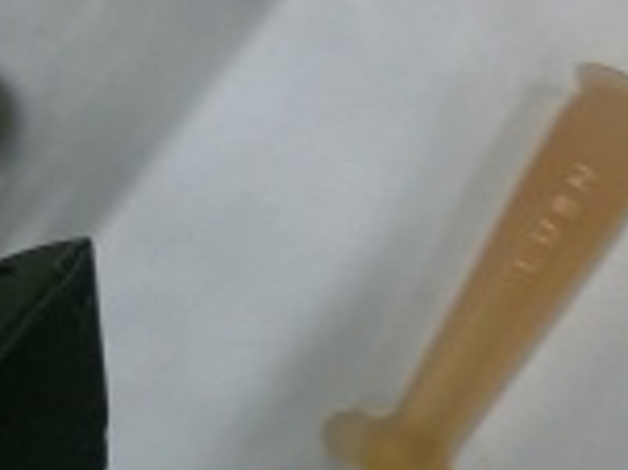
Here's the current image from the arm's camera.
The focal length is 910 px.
Along the camera's viewing axis, the point at x=176, y=351 is 0.16m out.
Going straight from the point at x=363, y=322 to the point at x=496, y=235 covers 0.03m.
Along the camera's viewing axis, the point at x=151, y=384 is 0.16m out.
Looking through the camera, the point at x=160, y=459 is about 0.16m away.
Measured point to point, the point at x=176, y=351 and the point at x=551, y=268 are 0.07m apart.
The image puts the point at x=551, y=268 at a depth of 0.15m.
distance from the point at x=401, y=97 to the point at x=160, y=459 is roughly 0.08m
